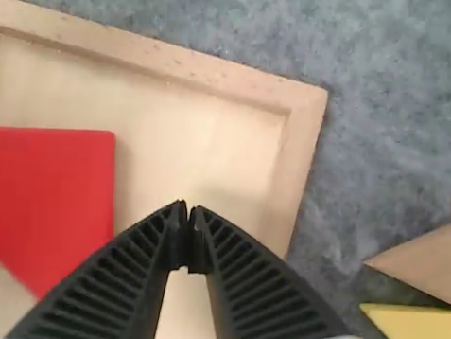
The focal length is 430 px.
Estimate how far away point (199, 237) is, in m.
0.108
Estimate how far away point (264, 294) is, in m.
0.090
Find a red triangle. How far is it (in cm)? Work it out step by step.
Pixel: (13, 195)
Opposite edges: (8, 271), (12, 127)
Apparent size = √((12 - 8)² + (271 - 127)²) = 144 px
True size ≈ 4.2 cm
Distance = focal length · true size / apparent size = 430 · 4.2 / 144 = 12.5 cm
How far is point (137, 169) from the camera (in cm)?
13.6
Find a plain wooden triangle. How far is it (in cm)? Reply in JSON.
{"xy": [447, 256], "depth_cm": 12.5}
